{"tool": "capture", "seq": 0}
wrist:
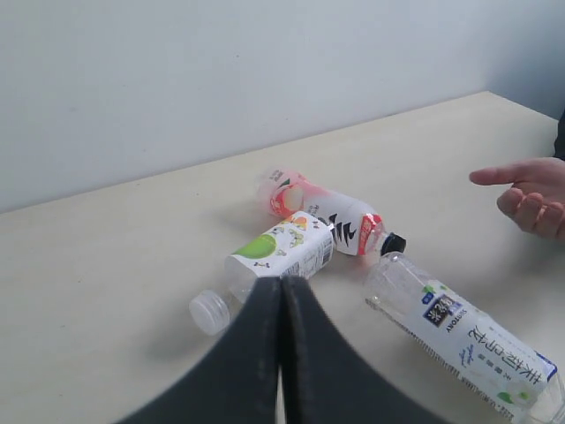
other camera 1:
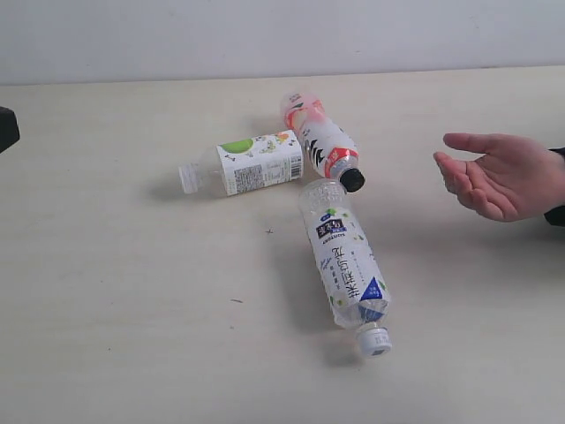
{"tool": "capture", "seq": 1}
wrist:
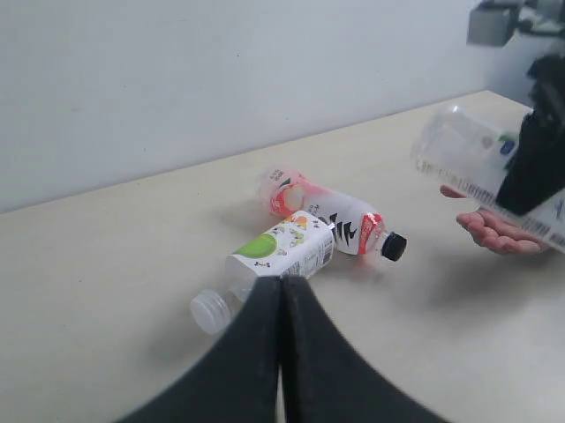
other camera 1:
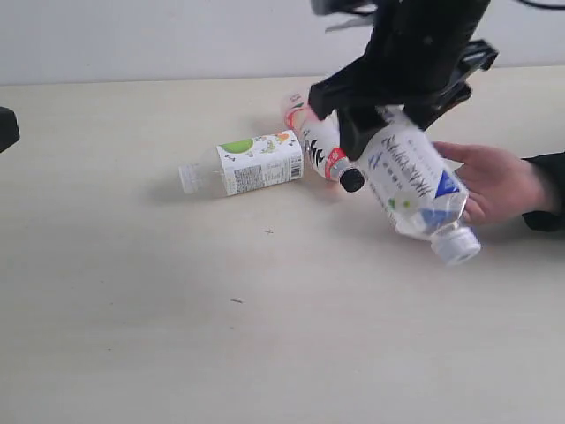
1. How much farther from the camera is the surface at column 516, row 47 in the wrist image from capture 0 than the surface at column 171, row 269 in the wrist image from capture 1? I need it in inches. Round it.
18
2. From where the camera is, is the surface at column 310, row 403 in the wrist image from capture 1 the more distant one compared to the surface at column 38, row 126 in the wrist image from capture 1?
no
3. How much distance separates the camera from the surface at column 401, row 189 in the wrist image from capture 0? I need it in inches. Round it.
26
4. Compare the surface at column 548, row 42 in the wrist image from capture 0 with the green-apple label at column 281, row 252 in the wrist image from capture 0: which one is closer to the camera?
green-apple label at column 281, row 252 in the wrist image from capture 0
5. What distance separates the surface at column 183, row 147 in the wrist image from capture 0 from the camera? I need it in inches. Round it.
27
